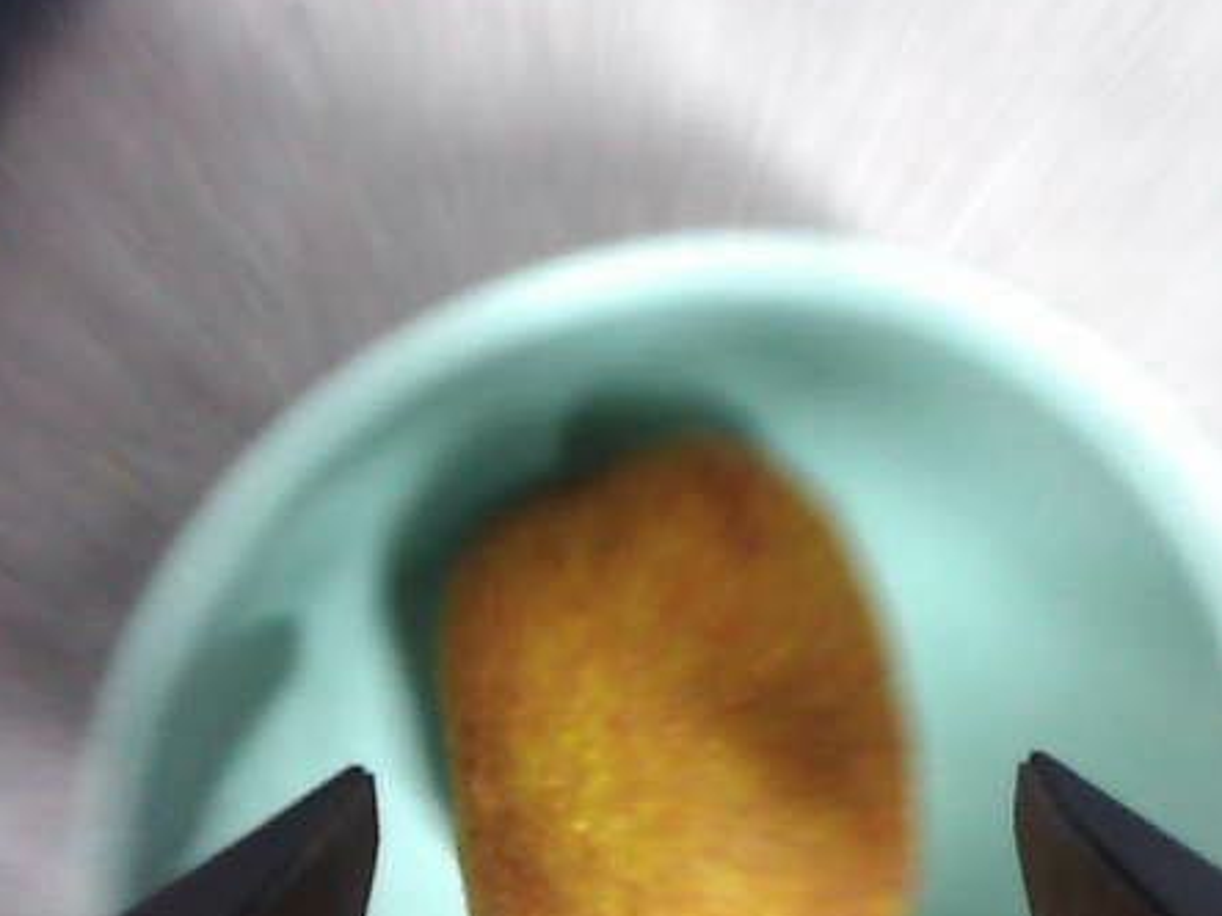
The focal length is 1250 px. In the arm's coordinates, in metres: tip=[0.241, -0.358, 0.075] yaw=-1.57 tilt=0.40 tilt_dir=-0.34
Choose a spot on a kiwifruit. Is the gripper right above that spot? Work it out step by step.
Kiwifruit: pixel (677, 751)
Where the gripper would land: (703, 783)
Gap right in the picture ≈ -0.003 m
Gap up in the picture ≈ 0.003 m
Picture right, in the arm's axes = (cos(yaw), sin(yaw)) = (cos(-1.57), sin(-1.57)) = (0.001, -1.000)
Picture up, in the arm's axes = (-sin(yaw), cos(yaw)) = (1.000, 0.001)
Move = gap right × picture right + gap up × picture up = -0.003 × (0.001, -1.000) + 0.003 × (1.000, 0.001) = (0.003, 0.003) m
Goal = tip + move = (0.241, -0.358) + (0.003, 0.003) = (0.244, -0.355) m
Distance to move = √(0.003² + 0.003²) = 0.004 m
Lined up (within 0.02 m)? 0.004 < 0.02, so yes
